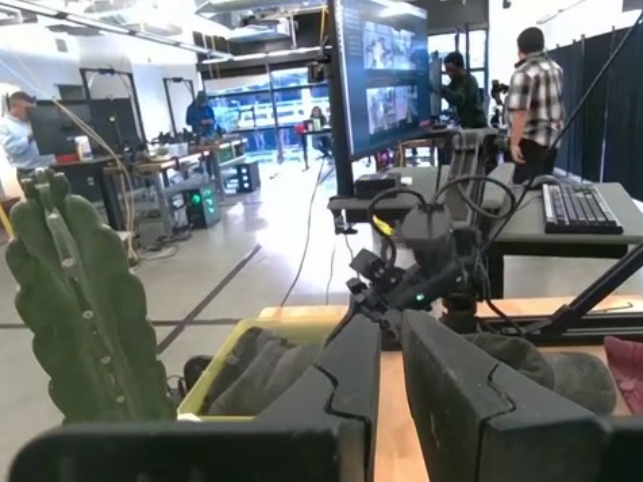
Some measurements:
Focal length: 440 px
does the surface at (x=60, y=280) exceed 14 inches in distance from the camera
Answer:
No.
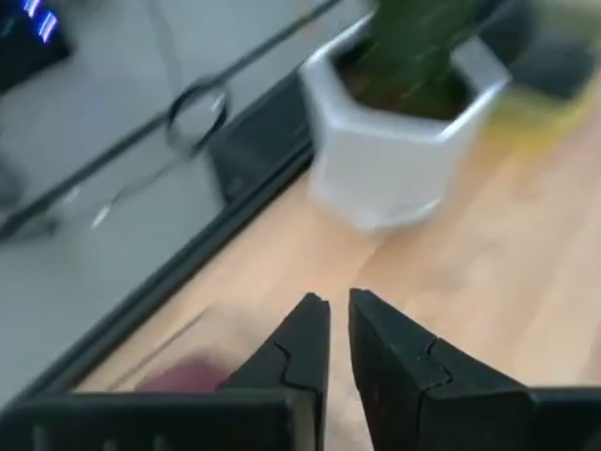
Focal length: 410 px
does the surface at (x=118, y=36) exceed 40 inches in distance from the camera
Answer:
Yes.
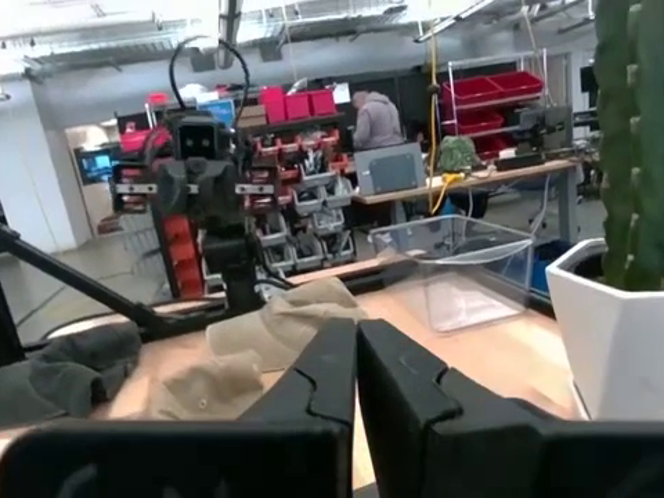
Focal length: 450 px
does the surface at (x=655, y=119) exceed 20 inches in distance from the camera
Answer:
No.
